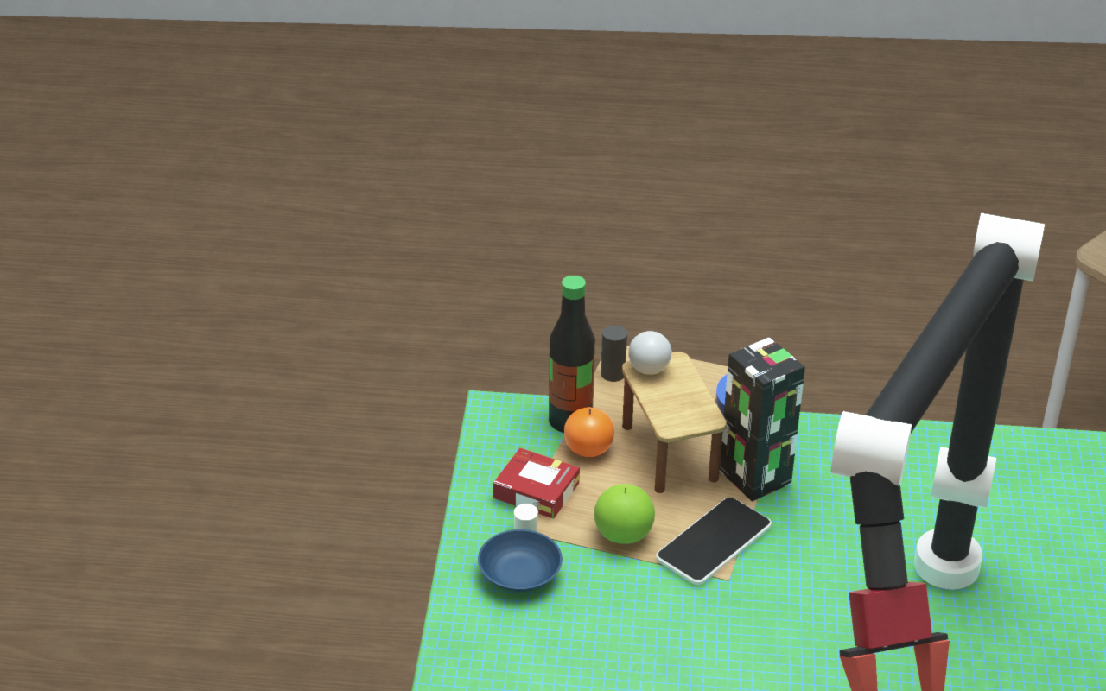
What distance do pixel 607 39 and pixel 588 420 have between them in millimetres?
2926

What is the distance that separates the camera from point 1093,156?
4.918 metres

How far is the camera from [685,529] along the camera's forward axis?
2.494 metres

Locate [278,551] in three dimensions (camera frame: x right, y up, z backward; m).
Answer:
(-0.527, -0.396, -3.787)

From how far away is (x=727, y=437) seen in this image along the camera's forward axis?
254.3 centimetres

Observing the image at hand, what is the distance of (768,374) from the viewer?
243.9cm

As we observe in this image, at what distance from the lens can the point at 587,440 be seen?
8.440 ft

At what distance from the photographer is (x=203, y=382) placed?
13.729ft

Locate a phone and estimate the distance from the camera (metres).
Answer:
[713, 541], 2.477 metres

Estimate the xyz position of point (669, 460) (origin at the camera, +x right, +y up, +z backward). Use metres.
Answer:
(0.154, -0.153, -2.608)

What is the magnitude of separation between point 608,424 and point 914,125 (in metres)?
2.664

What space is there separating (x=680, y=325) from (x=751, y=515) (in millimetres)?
1863

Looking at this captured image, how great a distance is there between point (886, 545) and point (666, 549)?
610 mm

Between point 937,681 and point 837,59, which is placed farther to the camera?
point 837,59

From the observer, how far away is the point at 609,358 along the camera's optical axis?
2711mm

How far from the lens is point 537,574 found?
2.435 metres

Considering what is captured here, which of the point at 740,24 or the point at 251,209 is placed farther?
the point at 740,24

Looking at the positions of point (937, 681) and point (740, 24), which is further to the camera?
point (740, 24)

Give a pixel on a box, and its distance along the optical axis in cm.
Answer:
(761, 418), 246.0 cm
